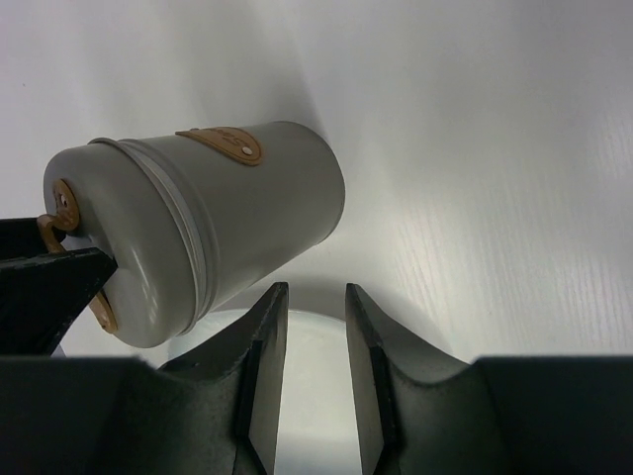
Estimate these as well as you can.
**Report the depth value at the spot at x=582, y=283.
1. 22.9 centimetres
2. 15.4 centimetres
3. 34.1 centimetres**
1

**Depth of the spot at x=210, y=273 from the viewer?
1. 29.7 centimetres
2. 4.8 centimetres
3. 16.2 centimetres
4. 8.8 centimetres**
3

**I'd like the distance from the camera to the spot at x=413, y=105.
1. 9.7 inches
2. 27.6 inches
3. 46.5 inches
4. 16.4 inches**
1

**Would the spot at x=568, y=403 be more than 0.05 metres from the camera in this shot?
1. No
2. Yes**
1

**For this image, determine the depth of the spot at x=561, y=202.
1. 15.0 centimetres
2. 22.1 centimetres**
2

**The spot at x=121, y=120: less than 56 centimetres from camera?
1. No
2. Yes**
2

